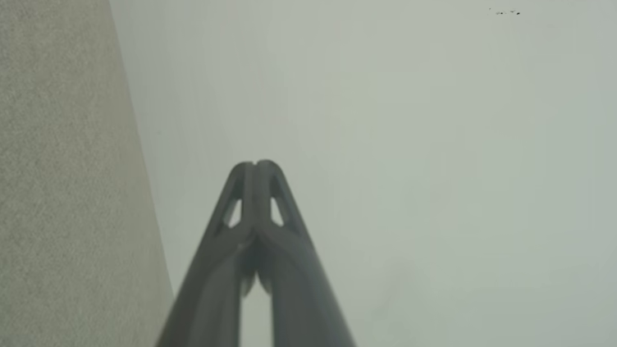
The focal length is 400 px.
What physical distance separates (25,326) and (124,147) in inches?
6.43

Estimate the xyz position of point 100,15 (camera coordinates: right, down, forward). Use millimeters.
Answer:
(-158, -120, 284)

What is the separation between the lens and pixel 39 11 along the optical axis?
0.670 feet

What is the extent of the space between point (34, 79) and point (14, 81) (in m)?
0.017

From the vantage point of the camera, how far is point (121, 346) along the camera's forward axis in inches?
13.25

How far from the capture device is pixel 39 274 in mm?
216

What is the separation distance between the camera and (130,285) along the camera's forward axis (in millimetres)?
355

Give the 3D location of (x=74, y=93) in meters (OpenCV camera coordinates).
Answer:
(-0.153, -0.052, 0.246)

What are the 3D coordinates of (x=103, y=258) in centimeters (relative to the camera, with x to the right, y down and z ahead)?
(-15.6, 6.5, 29.7)

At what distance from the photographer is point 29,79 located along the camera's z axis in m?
0.199

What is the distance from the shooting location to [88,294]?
0.273 meters

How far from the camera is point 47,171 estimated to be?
219 mm

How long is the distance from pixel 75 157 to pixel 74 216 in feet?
0.127

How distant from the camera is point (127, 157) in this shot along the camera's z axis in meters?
0.339

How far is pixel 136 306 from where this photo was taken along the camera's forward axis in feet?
1.213

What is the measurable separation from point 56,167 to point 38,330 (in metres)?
0.093
